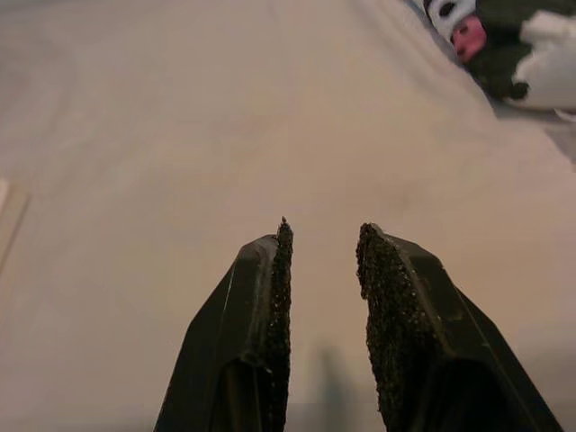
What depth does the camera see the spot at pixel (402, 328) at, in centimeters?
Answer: around 6.9 cm
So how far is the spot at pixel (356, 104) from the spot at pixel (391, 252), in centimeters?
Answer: around 27.2 cm
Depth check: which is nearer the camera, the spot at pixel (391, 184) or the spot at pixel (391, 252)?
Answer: the spot at pixel (391, 252)
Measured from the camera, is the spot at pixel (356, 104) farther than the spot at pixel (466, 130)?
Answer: yes
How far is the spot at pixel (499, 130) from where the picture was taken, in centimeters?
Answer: around 27.8 cm
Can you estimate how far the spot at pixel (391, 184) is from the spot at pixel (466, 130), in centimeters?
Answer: around 8.4 cm
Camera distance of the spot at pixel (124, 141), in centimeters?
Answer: around 34.6 cm
